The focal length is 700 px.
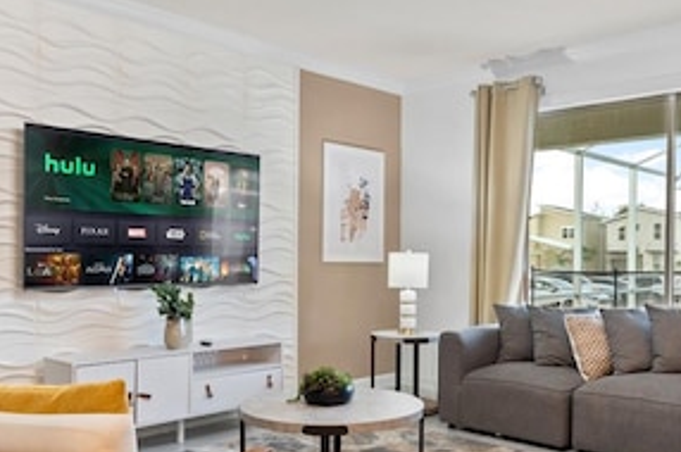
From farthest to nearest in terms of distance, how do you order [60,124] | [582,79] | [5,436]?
[582,79], [60,124], [5,436]

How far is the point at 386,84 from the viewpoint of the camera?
6.12 meters

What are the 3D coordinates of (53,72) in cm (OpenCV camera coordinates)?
(-164, -87, 418)

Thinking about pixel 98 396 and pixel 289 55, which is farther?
pixel 289 55

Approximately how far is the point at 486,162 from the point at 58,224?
319 centimetres

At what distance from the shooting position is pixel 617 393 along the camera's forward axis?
3851 millimetres

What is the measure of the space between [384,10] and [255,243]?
182 cm

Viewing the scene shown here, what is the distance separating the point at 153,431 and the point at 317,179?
7.29ft

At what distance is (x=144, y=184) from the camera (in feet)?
14.6

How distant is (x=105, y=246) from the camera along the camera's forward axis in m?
4.29

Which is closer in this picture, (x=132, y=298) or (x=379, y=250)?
(x=132, y=298)

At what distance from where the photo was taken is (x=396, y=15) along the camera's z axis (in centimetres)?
451

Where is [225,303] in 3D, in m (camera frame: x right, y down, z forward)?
(-0.79, 0.55, 4.93)

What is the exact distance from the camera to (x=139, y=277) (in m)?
4.42

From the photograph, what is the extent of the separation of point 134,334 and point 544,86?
137 inches

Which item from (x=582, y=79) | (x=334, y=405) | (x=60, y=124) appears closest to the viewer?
(x=334, y=405)

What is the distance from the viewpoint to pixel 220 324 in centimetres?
489

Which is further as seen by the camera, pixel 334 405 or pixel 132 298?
pixel 132 298

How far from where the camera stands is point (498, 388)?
435 cm

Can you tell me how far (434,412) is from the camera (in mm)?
5058

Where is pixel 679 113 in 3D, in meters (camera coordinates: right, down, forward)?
(2.39, -0.79, 4.86)

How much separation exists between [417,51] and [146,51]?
1.95 metres

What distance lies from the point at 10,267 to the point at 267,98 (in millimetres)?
2143
